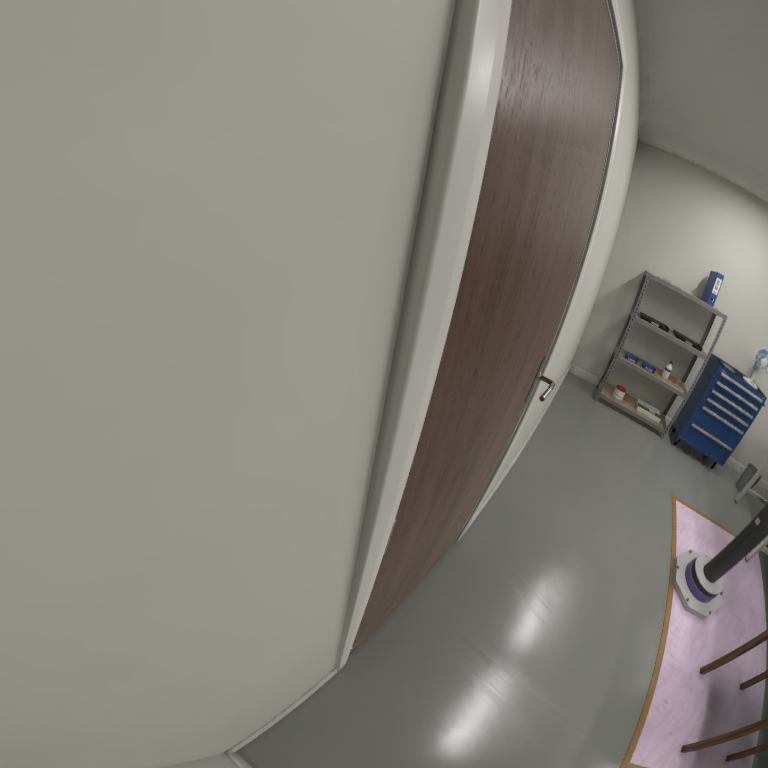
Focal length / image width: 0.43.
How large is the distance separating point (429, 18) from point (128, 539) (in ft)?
0.902

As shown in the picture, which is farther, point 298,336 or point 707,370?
point 707,370

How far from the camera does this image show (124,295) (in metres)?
0.073

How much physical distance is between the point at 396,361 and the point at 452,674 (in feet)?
4.622

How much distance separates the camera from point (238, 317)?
0.362 feet

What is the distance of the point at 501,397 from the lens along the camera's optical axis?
591 millimetres

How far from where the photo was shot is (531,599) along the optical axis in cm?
125.4

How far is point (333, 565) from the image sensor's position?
30.8cm

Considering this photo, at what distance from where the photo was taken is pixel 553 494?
6.076ft

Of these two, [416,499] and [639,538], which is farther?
[639,538]

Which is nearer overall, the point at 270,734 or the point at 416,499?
the point at 416,499

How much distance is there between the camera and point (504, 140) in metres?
0.194

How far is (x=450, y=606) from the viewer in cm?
122.3

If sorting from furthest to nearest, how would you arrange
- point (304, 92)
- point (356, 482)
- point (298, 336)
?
point (356, 482), point (298, 336), point (304, 92)

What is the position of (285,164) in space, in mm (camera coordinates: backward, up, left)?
(-93, 75, 33)

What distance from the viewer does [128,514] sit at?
100 mm

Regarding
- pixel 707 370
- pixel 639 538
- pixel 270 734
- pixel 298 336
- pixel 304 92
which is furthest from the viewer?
pixel 707 370

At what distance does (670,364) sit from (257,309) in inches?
141.82

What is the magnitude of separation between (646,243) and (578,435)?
6.754 ft

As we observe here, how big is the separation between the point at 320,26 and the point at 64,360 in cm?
13.6

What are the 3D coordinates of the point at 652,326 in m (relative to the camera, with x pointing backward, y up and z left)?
(-2.330, 0.526, -2.456)

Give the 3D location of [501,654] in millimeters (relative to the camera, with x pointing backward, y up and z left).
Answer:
(-1024, -1145, -497)

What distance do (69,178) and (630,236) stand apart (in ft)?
12.352
